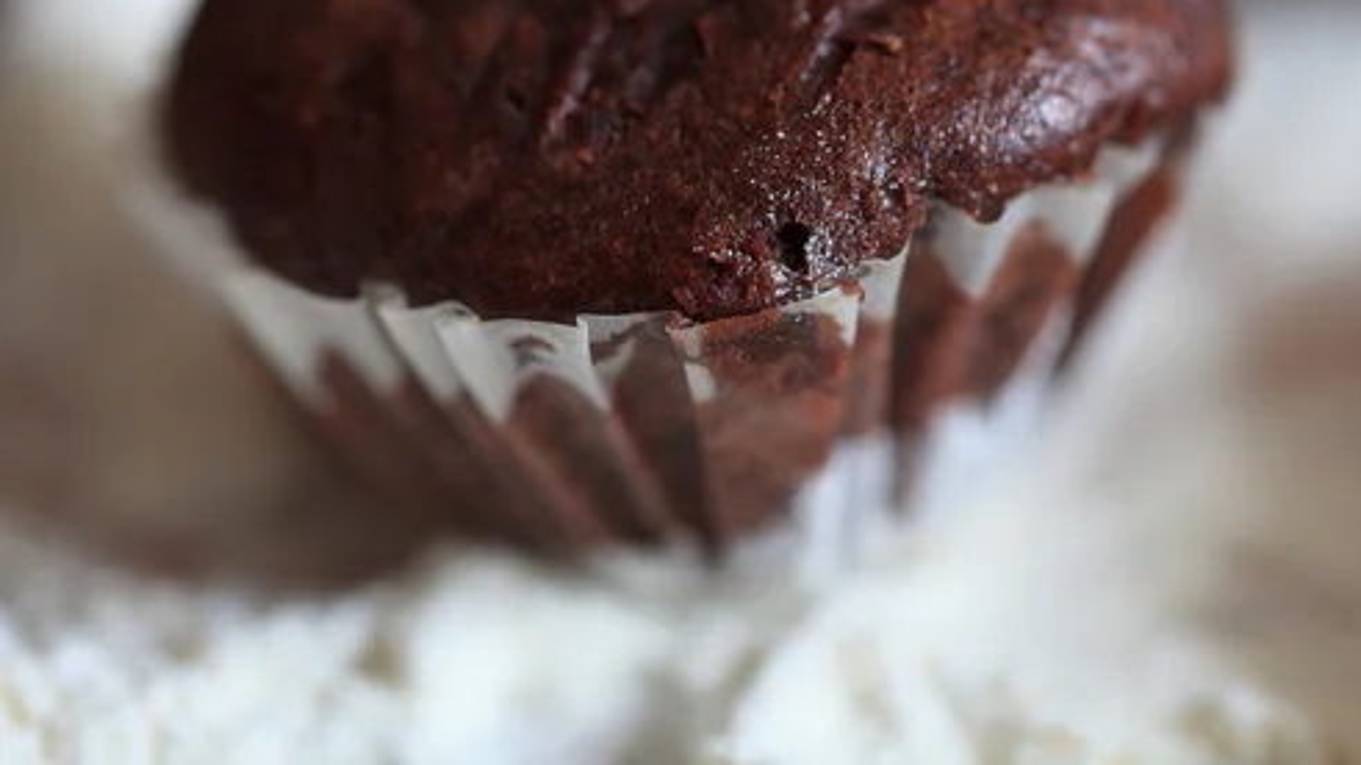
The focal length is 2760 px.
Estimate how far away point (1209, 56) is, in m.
0.181
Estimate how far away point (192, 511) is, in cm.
20.2
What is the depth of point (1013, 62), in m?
0.170
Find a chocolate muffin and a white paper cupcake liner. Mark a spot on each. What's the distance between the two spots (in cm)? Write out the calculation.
Chocolate muffin: pixel (697, 109), depth ≈ 16.7 cm
White paper cupcake liner: pixel (694, 394), depth ≈ 17.2 cm
Gap across the image ≈ 1.8 cm
Depth gap = 17.2 - 16.7 = 0.5 cm
Total distance = √(gap across the image² + depth gap²) = √(1.8² + 0.5²) = 1.9 cm
